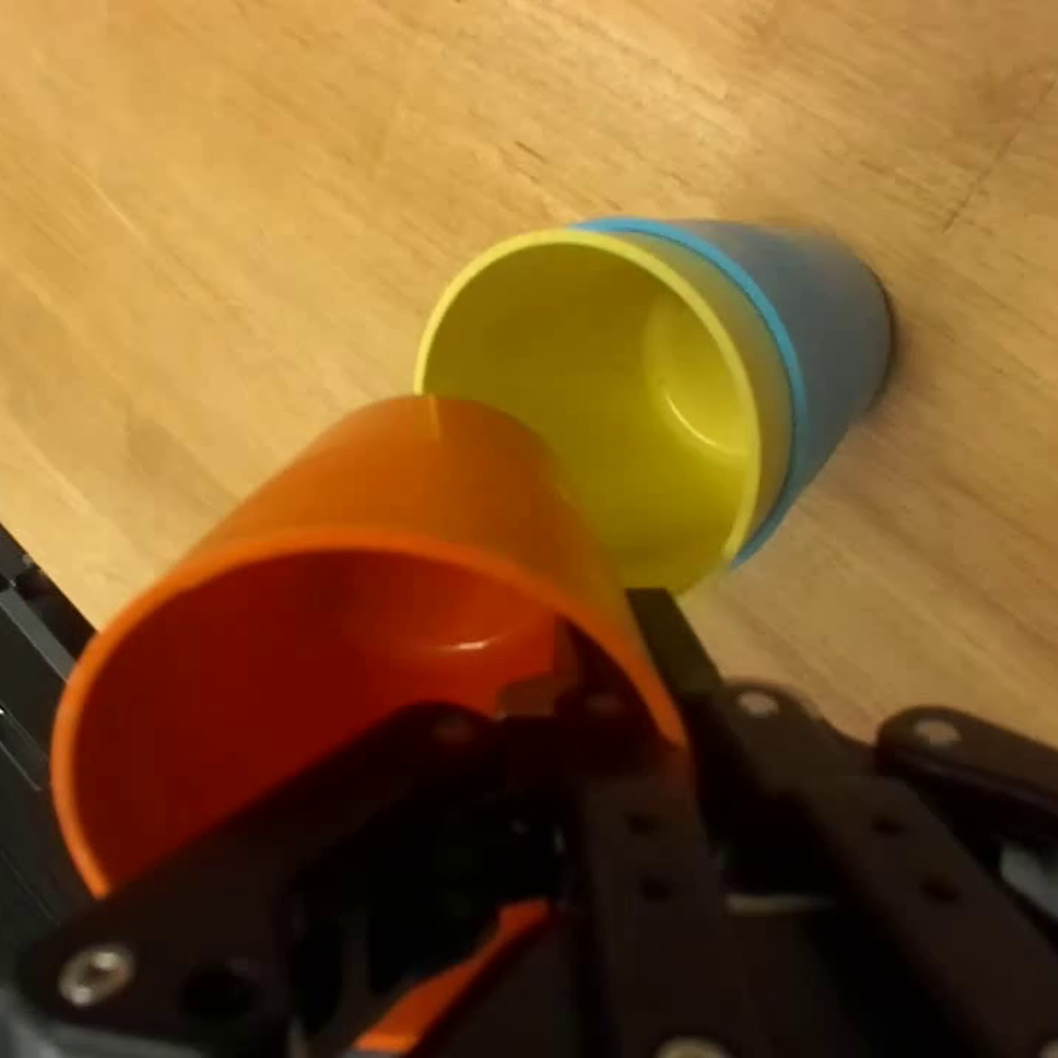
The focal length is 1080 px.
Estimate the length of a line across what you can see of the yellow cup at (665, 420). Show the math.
Actual span: about 7.3 cm
Endpoints: (486, 252), (766, 514)
Span in pixels = sqrt((766 - 486)^2 + (514 - 252)^2) = 383 px
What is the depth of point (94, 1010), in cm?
8.2
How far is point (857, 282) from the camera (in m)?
0.246
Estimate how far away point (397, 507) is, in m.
0.135
